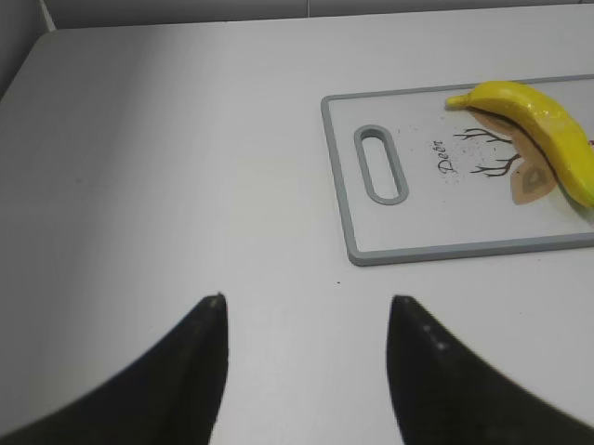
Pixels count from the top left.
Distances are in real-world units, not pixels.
**Question:** How far from the spot at pixel (251, 274) is the spot at pixel (394, 288)? Roughly is fine. Say it as you would aloud.
**Answer:** twelve centimetres

**Question:** From the camera, how far is the spot at pixel (142, 58)? Roughly is fine. Say it as you would aloud.
**Answer:** fifty-nine centimetres

**Question:** Check the photo: how much farther is the spot at pixel (251, 274) than the spot at pixel (104, 392)? Roughly is fine. Say it as you would aloud.
**Answer:** thirty-one centimetres

**Question:** the depth at the spot at pixel (283, 14)? Roughly is fine. Say it as you would aloud.
**Answer:** sixty-seven centimetres

**Question:** which one is more distant the spot at pixel (315, 120) or the spot at pixel (69, 329)
**Answer:** the spot at pixel (315, 120)

